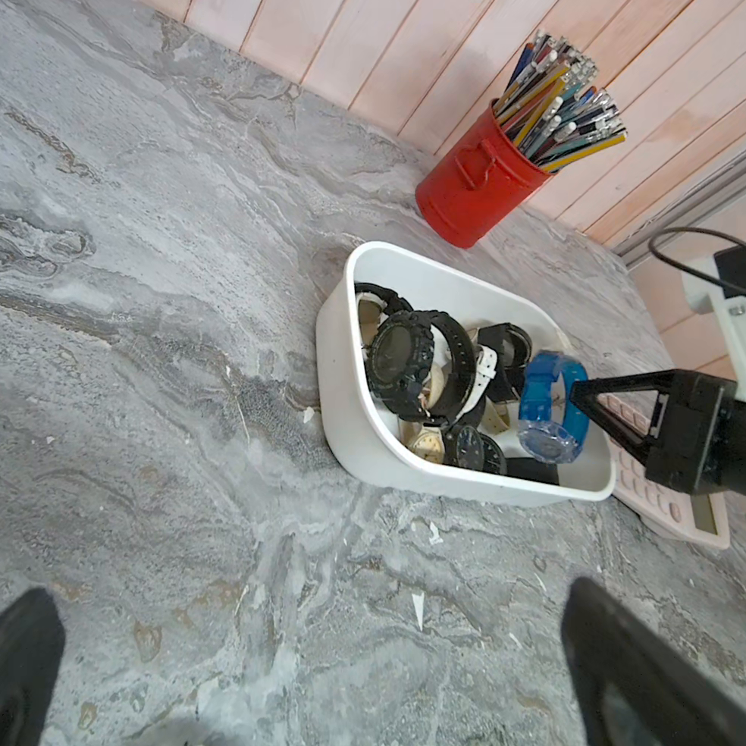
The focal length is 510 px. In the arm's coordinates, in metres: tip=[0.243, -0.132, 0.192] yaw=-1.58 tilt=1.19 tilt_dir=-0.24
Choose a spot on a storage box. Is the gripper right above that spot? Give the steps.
Storage box: at (392, 462)
Where the gripper would land: (100, 683)
Offset right in the picture ≈ 0.128 m
Offset up in the picture ≈ 0.100 m
Picture right, in the arm's axes = (cos(yaw), sin(yaw)) = (cos(-1.58), sin(-1.58)) = (-0.009, -1.000)
Picture up, in the arm's axes = (-sin(yaw), cos(yaw)) = (1.000, -0.009)
Move = offset right × picture right + offset up × picture up = 0.128 × (-0.009, -1.000) + 0.100 × (1.000, -0.009) = (0.099, -0.129) m
New position = tip + move = (0.243, -0.132) + (0.099, -0.129) = (0.342, -0.261) m
Distance to move = √(0.099² + (-0.129)²) = 0.163 m
Lined up (within 0.02 m)? 0.163 ≥ 0.02, so no
